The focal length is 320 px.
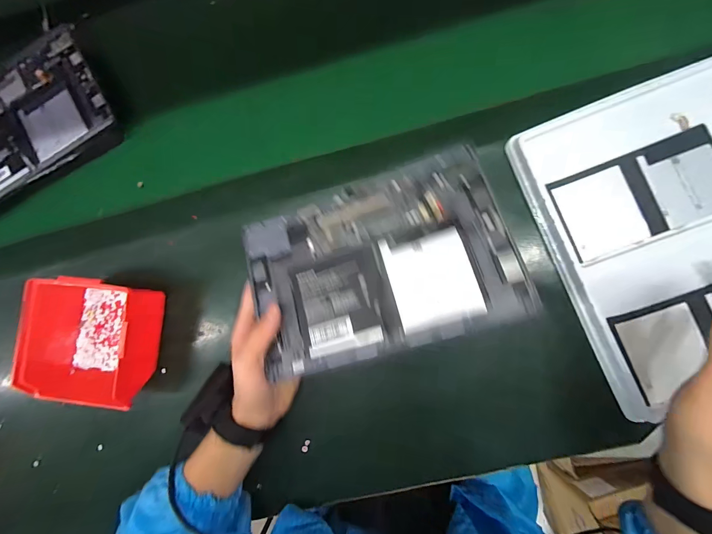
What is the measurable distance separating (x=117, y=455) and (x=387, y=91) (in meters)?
0.630

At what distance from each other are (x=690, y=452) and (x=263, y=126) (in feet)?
1.845

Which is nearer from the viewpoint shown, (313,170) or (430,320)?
(430,320)

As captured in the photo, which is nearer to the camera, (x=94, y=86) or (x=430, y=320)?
(x=430, y=320)

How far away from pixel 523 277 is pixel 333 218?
0.185m

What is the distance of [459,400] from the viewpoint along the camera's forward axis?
364 mm

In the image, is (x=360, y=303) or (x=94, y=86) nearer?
(x=360, y=303)

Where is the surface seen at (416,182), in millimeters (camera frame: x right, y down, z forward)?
(60, -84, 319)

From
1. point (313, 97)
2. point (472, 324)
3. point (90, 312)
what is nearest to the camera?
point (472, 324)

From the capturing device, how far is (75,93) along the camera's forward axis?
1.376 feet

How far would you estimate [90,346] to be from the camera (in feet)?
1.304

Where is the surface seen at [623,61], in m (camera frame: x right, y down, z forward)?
(0.331, -0.254, 0.398)

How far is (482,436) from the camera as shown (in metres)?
0.353

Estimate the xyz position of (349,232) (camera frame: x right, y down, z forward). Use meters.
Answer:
(-0.006, -0.035, 0.328)

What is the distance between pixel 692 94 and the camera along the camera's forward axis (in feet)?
1.079

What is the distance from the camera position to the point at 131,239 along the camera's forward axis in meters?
0.416

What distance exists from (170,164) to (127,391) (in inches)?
11.03

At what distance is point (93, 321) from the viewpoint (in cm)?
39.7

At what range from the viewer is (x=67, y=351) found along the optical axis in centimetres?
38.5

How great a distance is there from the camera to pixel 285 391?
0.343 m

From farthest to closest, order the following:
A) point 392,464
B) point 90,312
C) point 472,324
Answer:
point 90,312
point 392,464
point 472,324

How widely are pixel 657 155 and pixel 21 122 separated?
0.762 m

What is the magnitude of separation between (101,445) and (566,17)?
80.6 cm
